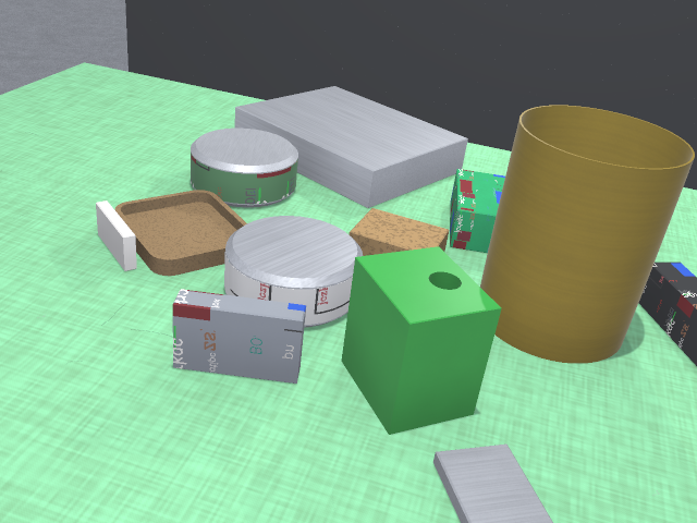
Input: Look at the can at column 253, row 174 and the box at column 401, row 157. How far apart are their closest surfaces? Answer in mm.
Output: 13
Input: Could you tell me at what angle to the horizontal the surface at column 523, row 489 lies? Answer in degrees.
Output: 0
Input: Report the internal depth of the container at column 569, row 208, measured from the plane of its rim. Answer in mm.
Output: 119
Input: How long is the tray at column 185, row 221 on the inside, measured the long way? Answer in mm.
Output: 80
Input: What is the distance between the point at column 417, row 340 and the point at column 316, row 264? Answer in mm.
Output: 112
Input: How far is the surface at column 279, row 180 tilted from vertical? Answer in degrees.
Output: 0
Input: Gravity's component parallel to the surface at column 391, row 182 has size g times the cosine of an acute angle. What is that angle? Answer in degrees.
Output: 0
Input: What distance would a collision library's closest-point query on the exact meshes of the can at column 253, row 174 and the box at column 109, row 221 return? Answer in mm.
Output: 85
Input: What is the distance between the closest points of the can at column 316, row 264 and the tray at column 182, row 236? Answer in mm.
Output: 6
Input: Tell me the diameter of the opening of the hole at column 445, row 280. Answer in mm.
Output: 17
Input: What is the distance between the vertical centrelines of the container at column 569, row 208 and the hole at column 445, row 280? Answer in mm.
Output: 120
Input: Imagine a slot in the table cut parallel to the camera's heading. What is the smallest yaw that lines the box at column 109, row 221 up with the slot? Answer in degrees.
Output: 38
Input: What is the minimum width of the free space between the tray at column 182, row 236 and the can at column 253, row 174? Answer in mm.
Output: 4
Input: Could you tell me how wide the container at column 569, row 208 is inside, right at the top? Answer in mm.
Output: 94
